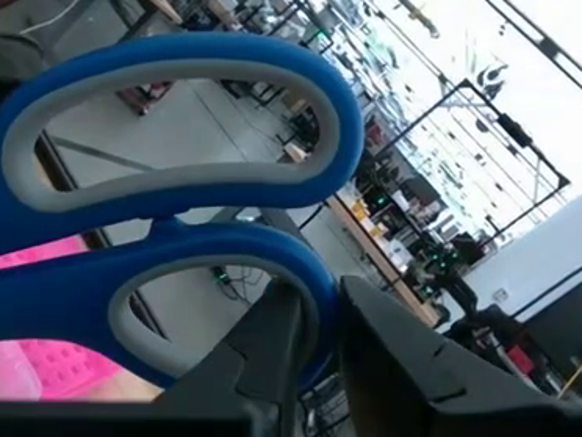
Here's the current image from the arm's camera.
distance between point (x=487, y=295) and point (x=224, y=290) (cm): 168
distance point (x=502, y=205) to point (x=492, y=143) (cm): 47
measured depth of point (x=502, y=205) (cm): 378
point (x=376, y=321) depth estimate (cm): 8
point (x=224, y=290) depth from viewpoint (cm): 304
